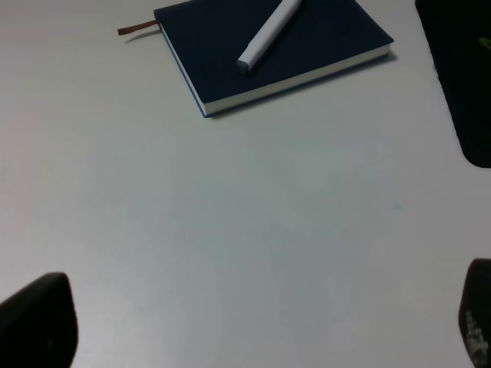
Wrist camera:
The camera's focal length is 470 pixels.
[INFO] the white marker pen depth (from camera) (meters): 0.503
